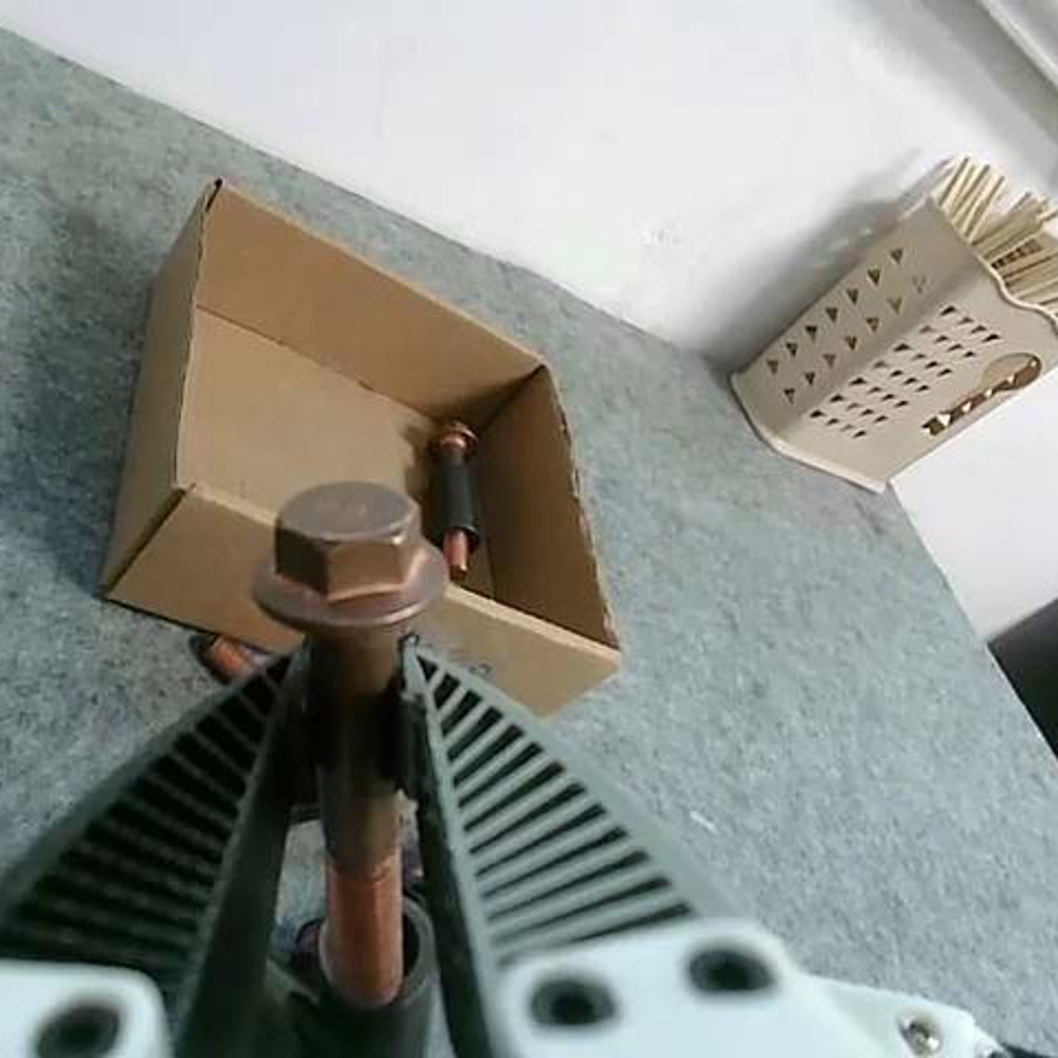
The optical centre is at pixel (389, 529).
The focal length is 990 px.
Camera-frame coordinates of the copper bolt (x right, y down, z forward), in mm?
(-4, 16, 117)

